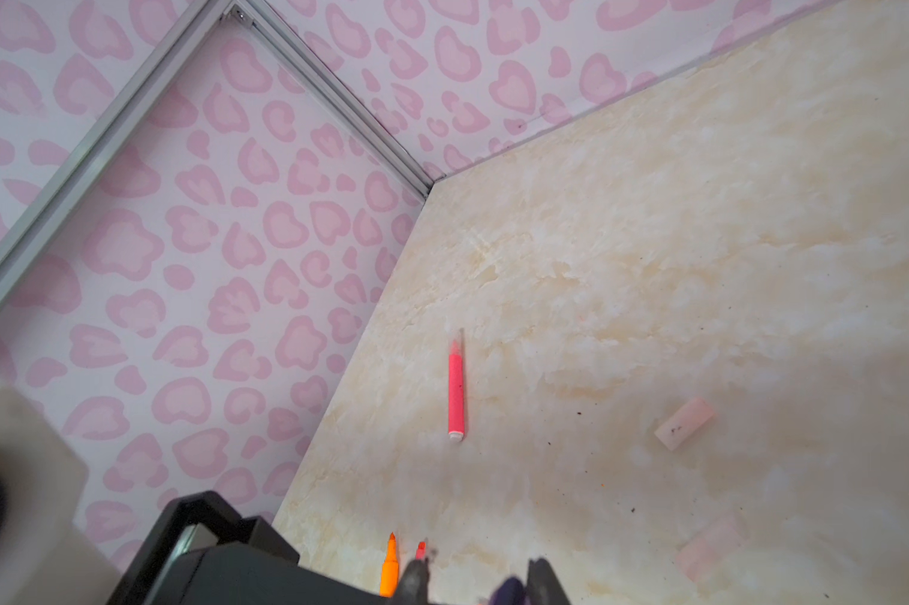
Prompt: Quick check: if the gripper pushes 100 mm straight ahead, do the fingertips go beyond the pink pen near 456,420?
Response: Nope

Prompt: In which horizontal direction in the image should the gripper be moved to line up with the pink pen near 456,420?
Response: left

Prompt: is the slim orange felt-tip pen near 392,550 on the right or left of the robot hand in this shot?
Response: left

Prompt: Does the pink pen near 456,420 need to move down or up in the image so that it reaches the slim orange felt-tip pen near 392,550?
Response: down

